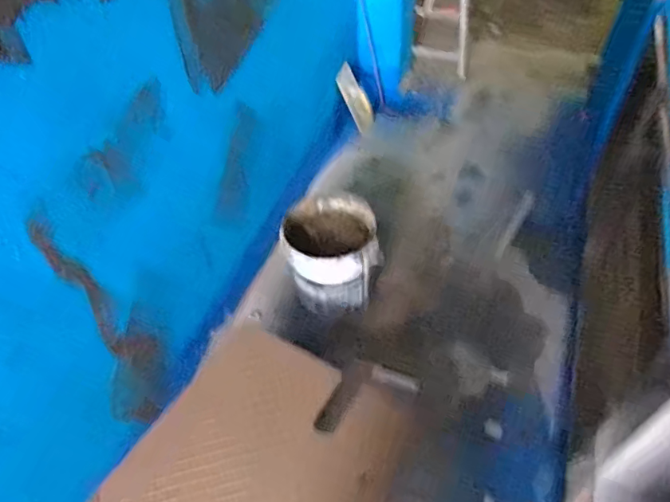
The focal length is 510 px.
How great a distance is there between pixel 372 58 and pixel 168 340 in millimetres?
1610

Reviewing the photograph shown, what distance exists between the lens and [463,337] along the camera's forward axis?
1743mm

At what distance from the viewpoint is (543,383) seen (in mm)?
1525

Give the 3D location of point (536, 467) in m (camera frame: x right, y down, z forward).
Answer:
(0.529, 0.568, 1.337)

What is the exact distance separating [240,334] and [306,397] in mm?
225

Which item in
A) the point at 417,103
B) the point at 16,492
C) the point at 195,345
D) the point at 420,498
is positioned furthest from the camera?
the point at 417,103

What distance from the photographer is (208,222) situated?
146.4 cm

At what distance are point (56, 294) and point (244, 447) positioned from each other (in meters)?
0.537

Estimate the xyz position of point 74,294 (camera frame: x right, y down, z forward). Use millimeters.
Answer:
(-554, 92, 1084)

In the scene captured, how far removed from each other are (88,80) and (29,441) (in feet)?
2.366

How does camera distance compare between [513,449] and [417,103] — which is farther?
[417,103]

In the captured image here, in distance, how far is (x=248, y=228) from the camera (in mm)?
1670

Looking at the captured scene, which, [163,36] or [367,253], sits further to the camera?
[367,253]

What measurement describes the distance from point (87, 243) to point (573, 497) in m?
1.225

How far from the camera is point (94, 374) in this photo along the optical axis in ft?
3.884

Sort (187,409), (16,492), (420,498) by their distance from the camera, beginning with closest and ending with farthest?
(16,492), (187,409), (420,498)

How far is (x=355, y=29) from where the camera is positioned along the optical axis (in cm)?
223.4

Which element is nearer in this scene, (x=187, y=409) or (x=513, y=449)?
(x=187, y=409)

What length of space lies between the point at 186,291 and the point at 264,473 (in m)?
0.542

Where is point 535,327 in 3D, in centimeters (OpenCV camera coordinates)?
(65.4, 24.8, 166.0)

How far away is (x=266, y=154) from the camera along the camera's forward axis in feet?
5.597

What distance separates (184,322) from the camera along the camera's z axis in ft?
4.781

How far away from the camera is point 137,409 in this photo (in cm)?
134.0
